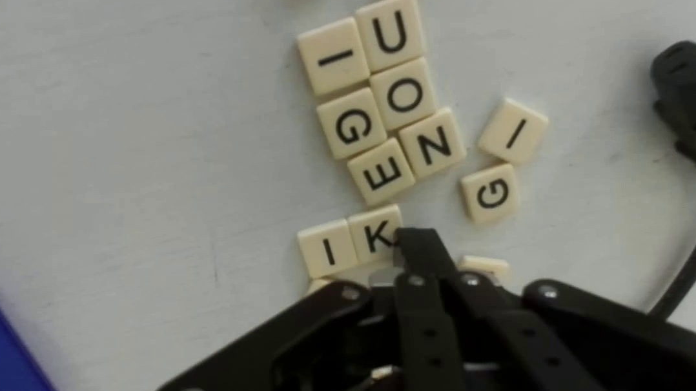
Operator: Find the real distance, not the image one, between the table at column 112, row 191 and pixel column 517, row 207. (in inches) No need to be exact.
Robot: 6 in
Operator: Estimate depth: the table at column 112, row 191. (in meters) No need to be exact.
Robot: 0.15 m
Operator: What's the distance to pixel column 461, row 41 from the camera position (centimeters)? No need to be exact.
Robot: 15 cm
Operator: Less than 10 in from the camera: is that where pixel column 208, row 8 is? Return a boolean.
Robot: True
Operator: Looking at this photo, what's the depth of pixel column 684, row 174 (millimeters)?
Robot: 189 mm
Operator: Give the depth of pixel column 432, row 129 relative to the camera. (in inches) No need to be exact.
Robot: 6 in
